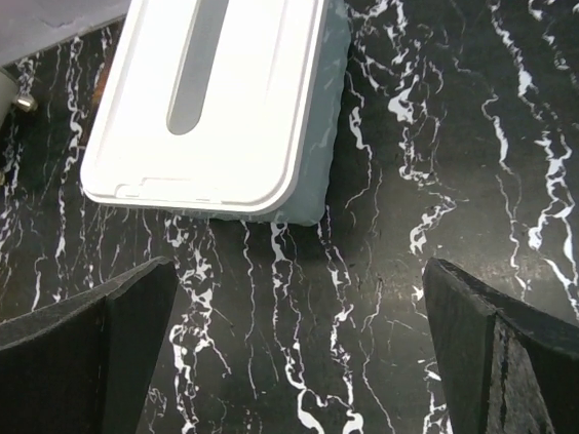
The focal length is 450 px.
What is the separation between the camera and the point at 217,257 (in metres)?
0.52

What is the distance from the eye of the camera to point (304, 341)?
1.484ft

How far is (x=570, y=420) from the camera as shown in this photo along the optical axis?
2.44 inches

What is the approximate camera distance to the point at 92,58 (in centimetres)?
71.1

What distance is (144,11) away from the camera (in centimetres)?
44.8

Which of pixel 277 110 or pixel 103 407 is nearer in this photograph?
pixel 103 407

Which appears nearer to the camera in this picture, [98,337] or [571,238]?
[98,337]

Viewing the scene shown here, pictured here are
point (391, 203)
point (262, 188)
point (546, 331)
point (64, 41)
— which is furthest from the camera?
point (64, 41)

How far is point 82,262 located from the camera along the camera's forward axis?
60.1 centimetres

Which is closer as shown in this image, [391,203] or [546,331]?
[546,331]

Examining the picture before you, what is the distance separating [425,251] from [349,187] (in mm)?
107

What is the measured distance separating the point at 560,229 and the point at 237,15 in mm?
346

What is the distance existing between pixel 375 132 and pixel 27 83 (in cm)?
60.9

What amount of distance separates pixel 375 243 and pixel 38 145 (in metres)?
0.55

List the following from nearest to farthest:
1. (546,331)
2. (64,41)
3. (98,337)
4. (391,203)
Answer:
(546,331)
(98,337)
(391,203)
(64,41)

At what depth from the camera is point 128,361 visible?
11.6cm

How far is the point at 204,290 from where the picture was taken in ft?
1.69

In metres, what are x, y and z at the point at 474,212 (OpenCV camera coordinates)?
(0.179, -0.004, 0.418)

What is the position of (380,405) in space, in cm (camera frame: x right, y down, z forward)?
(8.5, 17.5, 40.6)

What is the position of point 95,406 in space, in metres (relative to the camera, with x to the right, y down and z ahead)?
(-0.042, 0.042, 0.100)

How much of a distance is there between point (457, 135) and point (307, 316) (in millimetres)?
241

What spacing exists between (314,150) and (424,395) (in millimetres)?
249

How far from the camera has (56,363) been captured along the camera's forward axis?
0.279ft
